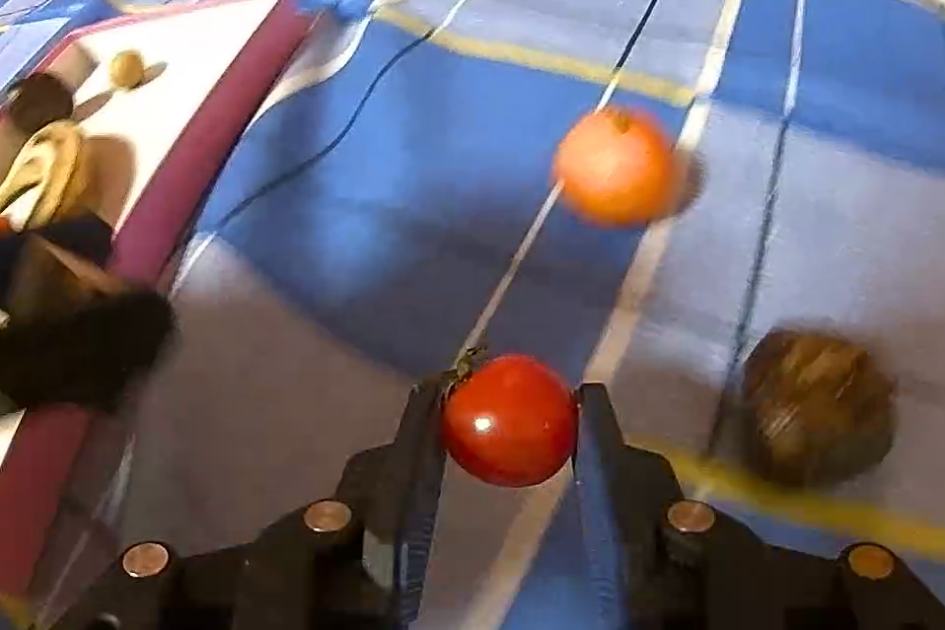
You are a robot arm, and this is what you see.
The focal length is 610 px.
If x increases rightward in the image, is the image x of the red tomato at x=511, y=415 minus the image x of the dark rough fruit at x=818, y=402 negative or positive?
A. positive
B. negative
B
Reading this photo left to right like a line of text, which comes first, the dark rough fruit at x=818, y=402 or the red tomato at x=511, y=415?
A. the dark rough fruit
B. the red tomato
B
